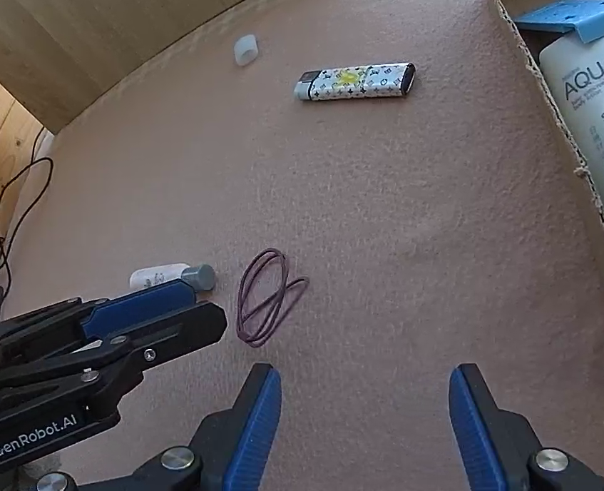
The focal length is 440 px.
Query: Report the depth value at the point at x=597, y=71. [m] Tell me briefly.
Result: The point at x=597, y=71 is at a depth of 0.131 metres.
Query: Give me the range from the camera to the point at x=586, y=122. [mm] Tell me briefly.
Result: Looking through the camera, the point at x=586, y=122 is about 133 millimetres away.
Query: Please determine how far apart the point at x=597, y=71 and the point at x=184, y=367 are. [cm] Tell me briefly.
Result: Measured in 3D, the distance from the point at x=597, y=71 to the point at x=184, y=367 is 26.7 centimetres.
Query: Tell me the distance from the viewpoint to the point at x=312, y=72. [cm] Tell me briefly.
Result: The range from the camera to the point at x=312, y=72 is 28.2 centimetres.
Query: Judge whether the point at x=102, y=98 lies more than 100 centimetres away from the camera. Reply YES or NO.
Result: NO.
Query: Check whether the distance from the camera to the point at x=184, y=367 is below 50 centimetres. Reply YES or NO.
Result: YES.
